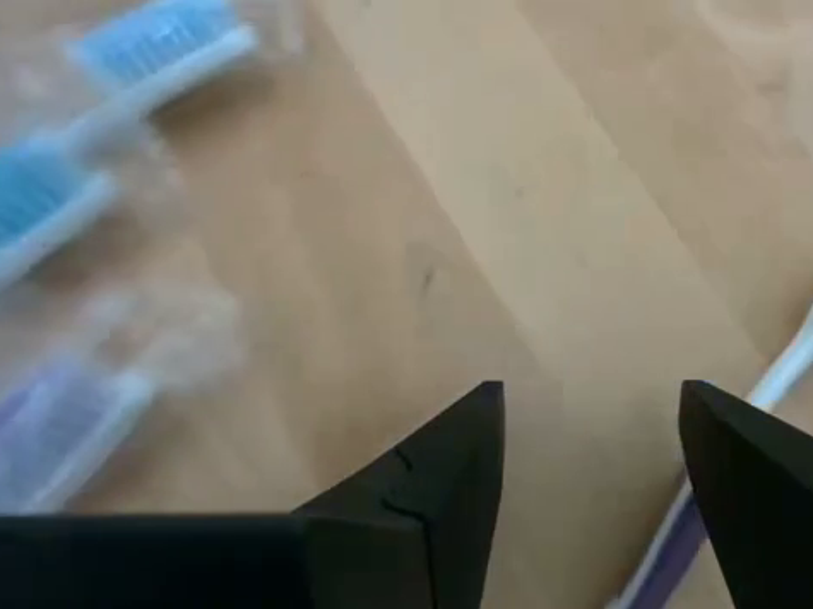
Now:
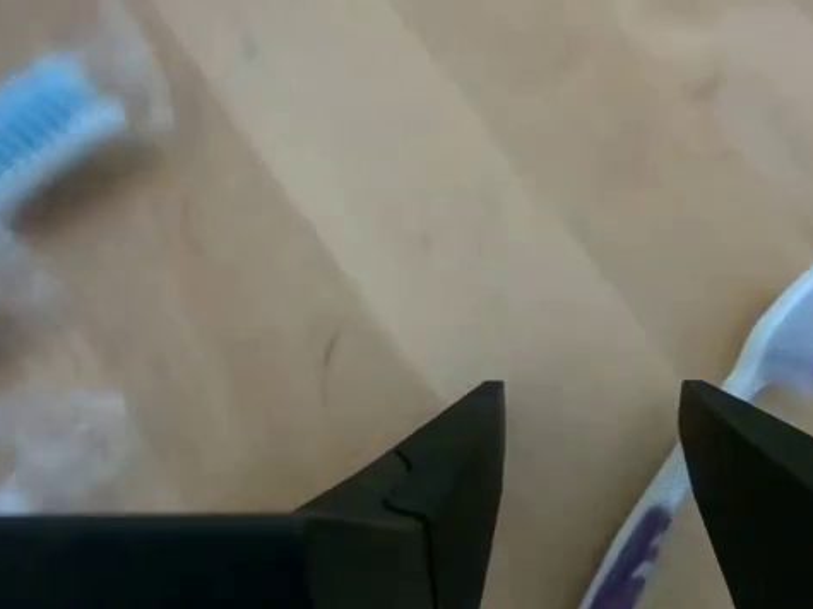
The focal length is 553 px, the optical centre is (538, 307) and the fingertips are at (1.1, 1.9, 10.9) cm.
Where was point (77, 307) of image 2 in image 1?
[191, 214]
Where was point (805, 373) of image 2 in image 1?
out of view
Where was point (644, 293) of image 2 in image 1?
[716, 260]
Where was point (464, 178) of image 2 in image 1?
[558, 141]
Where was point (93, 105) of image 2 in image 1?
[231, 25]
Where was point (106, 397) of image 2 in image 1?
[221, 296]
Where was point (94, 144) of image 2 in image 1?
[230, 59]
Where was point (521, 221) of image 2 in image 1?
[607, 186]
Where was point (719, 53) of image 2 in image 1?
[788, 57]
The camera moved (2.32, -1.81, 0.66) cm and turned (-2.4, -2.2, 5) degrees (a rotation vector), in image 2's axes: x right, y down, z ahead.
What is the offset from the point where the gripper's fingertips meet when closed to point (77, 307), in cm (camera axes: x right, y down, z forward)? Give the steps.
In image 1: (191, 214)
Lens distortion: small
With the camera's turn undone = (191, 214) rotated by (2.4, 2.2, -5) degrees = (210, 222)
Disparity in x = 210 - 77 = 133 px
Pixels from centre = 210 - 538 = -328 px
Depth = (focal length * move right - pixels from centre * move ahead) / disparity = (553 * 2.32 - (-328) * 0.66) / 133 = (1282.96 - (-216.48)) / 133 = 1499.44 / 133 = 11.3 cm
Right of the camera = (x - centre x) * depth / focal length = (77 - 538) * 11.3 / 553 = -9.4 cm
Down from the camera = (y - centre y) * depth / focal length = (307 - 307) * 11.3 / 553 = 0.0 cm
From the fingertips = (right, down, depth) - fingertips = (-9.4, 0.0, 11.3) - (1.1, 1.9, 10.9) = (-10.5, -1.9, 0.4) cm
Between the fingers? no
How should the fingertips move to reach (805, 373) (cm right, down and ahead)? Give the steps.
In image 1: out of view, so can't triangulate
Depth by eye ~ 11.7 cm
Right of the camera = (x - centre x) * depth / focal length = (805 - 538) * 11.7 / 553 = 5.6 cm
Down from the camera = (y - centre y) * depth / focal length = (373 - 307) * 11.7 / 553 = 1.4 cm
From the fingertips = (right, down, depth) - fingertips = (5.6, 1.4, 11.7) - (1.1, 1.9, 10.9) = (4.5, -0.5, 0.8) cm
Between the fingers? maybe
